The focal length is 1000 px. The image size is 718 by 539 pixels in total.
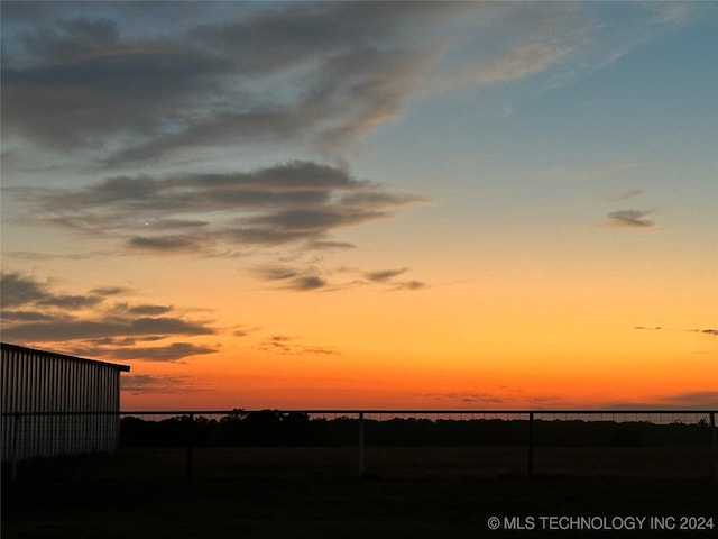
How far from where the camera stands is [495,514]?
51.2ft

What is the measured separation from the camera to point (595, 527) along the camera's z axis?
14.4 m

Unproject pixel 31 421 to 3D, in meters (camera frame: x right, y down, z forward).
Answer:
(-10.34, 4.81, 31.52)

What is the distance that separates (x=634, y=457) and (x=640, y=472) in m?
5.00

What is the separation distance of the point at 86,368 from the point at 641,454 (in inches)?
813

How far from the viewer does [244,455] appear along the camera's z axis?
30.7 metres

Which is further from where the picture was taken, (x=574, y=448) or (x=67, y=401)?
(x=67, y=401)

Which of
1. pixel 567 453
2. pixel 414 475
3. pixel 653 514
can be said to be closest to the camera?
pixel 653 514

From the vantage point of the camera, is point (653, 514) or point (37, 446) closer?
point (653, 514)

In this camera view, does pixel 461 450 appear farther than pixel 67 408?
No

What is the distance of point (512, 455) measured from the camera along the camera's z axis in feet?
95.8

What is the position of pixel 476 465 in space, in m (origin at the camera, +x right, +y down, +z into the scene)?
(3.08, 5.15, 26.22)

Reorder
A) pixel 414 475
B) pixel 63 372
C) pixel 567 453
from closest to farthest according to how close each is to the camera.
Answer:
1. pixel 414 475
2. pixel 567 453
3. pixel 63 372

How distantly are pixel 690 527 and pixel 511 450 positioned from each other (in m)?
15.2

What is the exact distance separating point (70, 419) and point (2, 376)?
592cm

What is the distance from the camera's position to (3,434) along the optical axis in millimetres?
28234

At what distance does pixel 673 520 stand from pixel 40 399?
23.9 metres

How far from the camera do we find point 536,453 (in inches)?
1253

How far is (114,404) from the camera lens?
42.0 m

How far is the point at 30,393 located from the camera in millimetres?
32281

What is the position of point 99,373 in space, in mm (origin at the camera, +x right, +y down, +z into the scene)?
(-10391, 4152, 39875)

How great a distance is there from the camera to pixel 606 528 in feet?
46.9

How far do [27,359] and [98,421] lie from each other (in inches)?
241
